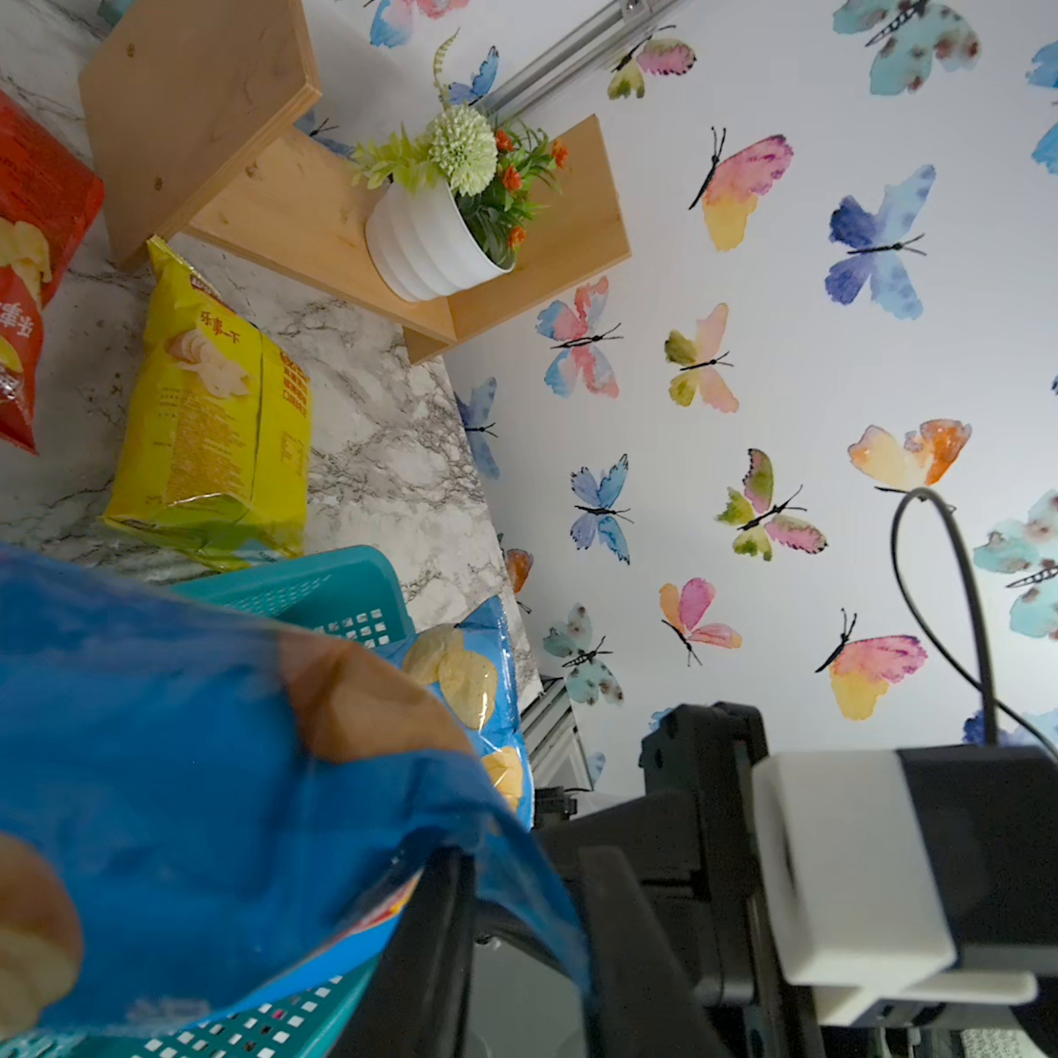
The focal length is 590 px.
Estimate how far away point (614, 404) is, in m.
0.812
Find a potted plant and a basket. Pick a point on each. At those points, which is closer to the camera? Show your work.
Potted plant: at (454, 211), depth ~ 54.2 cm
Basket: at (336, 592), depth ~ 46.2 cm
Comparison: 46.2 < 54.2
Answer: basket
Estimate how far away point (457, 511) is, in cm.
77.2
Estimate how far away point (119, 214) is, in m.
0.445
